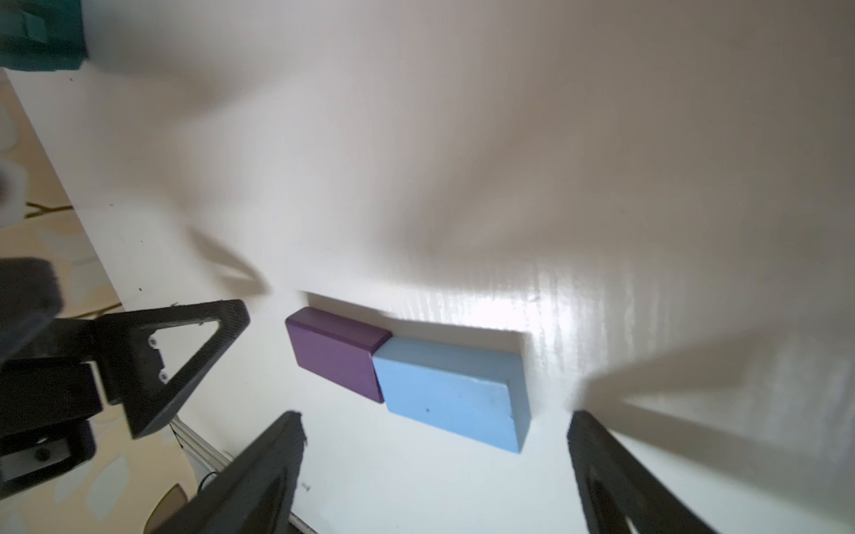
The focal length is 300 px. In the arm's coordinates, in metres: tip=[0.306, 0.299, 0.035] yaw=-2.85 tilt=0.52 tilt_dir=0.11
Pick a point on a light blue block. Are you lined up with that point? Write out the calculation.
Light blue block: pixel (453, 393)
Spot straight below the gripper: (453, 399)
Offset right in the image ~ 0.000 m
Offset up in the image ~ 0.002 m
Image right, in the arm's axes = (cos(yaw), sin(yaw)) = (cos(-2.85), sin(-2.85)) = (-0.958, -0.287)
Image up, in the arm's axes = (-sin(yaw), cos(yaw)) = (0.287, -0.958)
Move = offset right * image right + offset up * image up = 0.000 * (-0.958, -0.287) + 0.002 * (0.287, -0.958) = (0.001, -0.002) m
New position = tip + move = (0.306, 0.299) + (0.001, -0.002) = (0.307, 0.297) m
Distance to move = sqrt(0.001**2 + (-0.002)**2) = 0.002 m
Lined up (within 0.02 m)? 0.002 < 0.02, so yes
